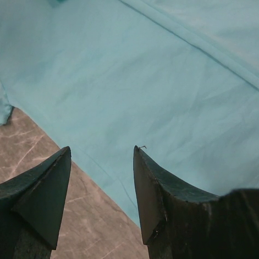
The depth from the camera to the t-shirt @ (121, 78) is 311 mm.
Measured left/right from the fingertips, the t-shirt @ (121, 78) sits 22 mm right.
